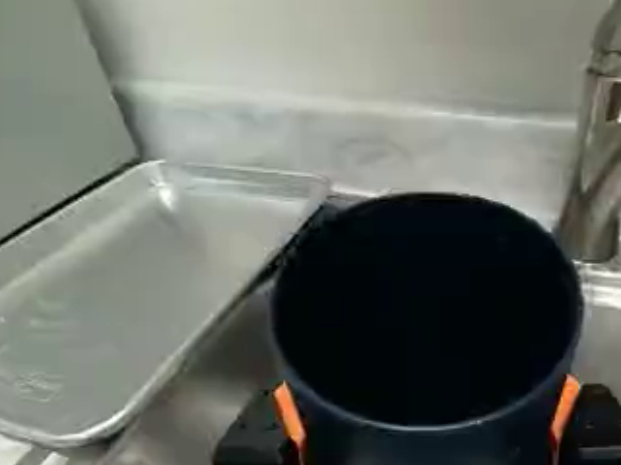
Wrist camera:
Let me know the depth of the spot at pixel (406,53). Measure in cm.
44.8 cm.
camera to the spot at pixel (243,452) distance pls
Measure in cm.
12.3 cm.
how far is it the spot at pixel (449,117) to the spot at pixel (406,53)
Measure in cm.
7.1 cm.
the depth at the spot at pixel (449,117)? Measure in cm.
43.8 cm.
Need depth of the spot at pixel (144,367) from the camera. Measure in cm.
33.4 cm.
